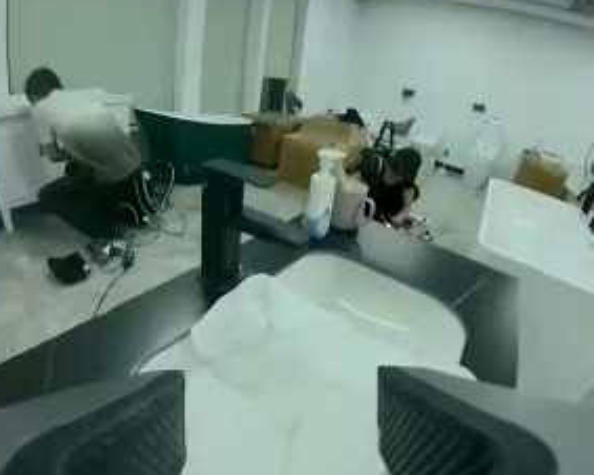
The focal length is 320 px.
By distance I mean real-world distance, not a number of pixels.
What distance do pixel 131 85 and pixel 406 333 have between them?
310.6 centimetres

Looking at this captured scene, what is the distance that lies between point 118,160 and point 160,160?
3.925 ft

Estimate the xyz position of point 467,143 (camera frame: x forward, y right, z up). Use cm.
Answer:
(441.9, 260.3, 139.6)

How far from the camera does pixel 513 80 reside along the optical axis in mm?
3715

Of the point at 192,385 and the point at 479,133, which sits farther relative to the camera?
the point at 479,133

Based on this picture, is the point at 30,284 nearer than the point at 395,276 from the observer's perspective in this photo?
No

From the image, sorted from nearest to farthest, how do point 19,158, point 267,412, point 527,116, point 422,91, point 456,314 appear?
point 267,412 < point 456,314 < point 19,158 < point 527,116 < point 422,91

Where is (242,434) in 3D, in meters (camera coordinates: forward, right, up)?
(0.295, -0.054, -0.200)

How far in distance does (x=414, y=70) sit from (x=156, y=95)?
3.850m

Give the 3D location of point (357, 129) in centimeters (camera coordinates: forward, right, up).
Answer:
(307.8, 62.2, 109.0)

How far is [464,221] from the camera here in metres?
3.088

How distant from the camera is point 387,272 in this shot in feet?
1.884

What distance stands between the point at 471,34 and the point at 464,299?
4.987 meters

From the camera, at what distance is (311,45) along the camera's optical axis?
13.216 feet

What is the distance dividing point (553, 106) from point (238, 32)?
169.10 inches

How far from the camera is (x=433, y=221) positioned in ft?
9.685

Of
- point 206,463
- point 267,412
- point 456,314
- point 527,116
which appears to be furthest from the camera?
point 527,116

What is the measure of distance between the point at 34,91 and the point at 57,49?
105.9cm

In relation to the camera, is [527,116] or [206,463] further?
[527,116]

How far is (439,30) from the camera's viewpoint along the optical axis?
13.153 ft

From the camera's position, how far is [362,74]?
4932mm

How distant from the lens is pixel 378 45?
460.2 cm

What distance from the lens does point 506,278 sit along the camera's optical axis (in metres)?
0.598
